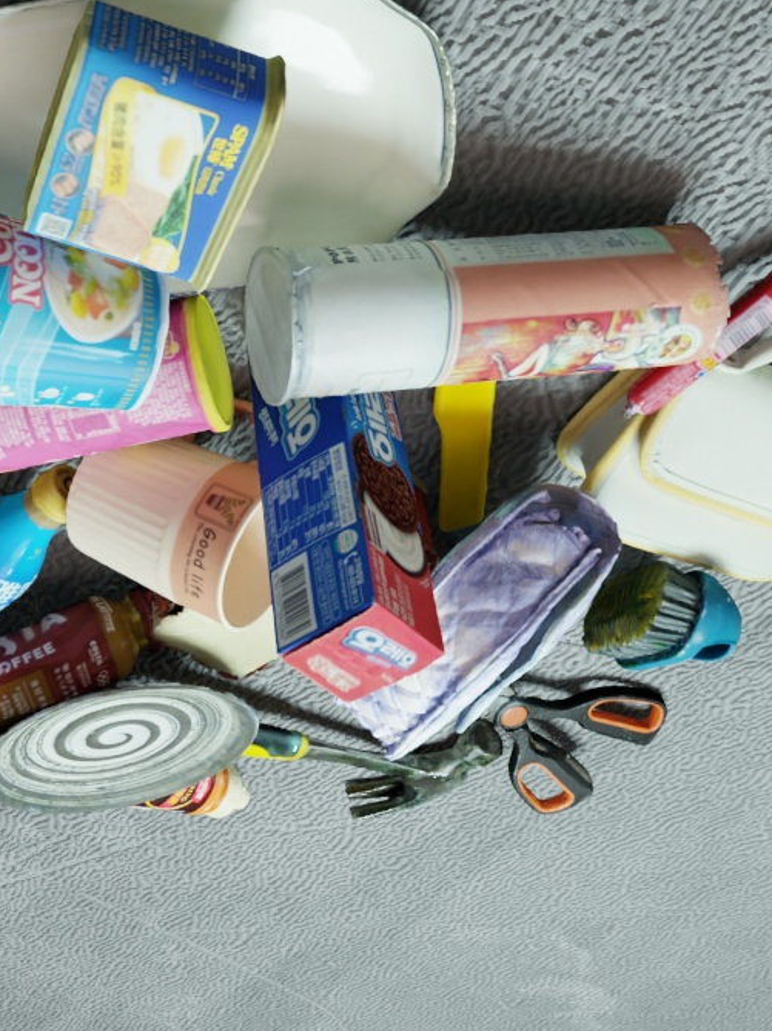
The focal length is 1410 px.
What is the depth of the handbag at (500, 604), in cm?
80.8
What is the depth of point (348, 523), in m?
0.649
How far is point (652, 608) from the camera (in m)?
0.820
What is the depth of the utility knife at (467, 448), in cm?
79.9
